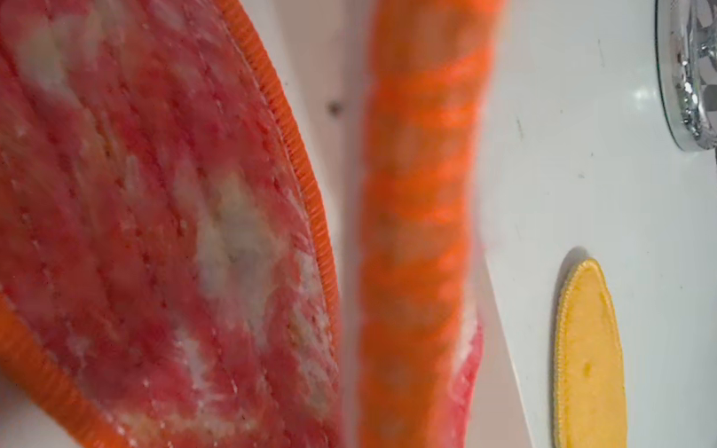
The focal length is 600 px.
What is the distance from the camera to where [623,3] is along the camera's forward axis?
350 mm

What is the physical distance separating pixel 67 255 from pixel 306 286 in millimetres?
60

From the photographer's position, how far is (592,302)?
0.309m

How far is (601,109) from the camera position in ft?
1.072

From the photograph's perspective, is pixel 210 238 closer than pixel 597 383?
Yes

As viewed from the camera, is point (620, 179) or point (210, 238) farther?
point (620, 179)

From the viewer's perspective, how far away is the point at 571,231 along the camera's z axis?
0.984 feet

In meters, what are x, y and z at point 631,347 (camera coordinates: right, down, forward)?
(0.170, 0.070, 0.369)

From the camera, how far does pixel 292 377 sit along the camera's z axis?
0.149m

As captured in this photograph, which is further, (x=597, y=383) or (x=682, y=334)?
(x=682, y=334)

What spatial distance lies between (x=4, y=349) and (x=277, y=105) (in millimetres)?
74

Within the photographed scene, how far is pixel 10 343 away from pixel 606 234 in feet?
1.015

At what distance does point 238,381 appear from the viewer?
139mm

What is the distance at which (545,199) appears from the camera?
27.7 centimetres

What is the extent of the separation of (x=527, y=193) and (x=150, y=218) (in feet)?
0.612

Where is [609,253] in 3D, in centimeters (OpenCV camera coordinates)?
(14.5, 1.5, 34.0)

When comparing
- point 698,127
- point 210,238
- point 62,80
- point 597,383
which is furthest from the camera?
point 698,127

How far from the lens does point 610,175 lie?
338mm

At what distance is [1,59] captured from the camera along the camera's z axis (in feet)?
0.324

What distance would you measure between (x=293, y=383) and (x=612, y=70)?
0.277m

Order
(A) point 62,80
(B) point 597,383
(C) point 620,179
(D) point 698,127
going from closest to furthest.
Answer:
(A) point 62,80, (B) point 597,383, (C) point 620,179, (D) point 698,127

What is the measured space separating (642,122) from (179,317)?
347 mm

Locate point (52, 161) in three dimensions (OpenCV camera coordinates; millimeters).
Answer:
(-53, -10, 105)
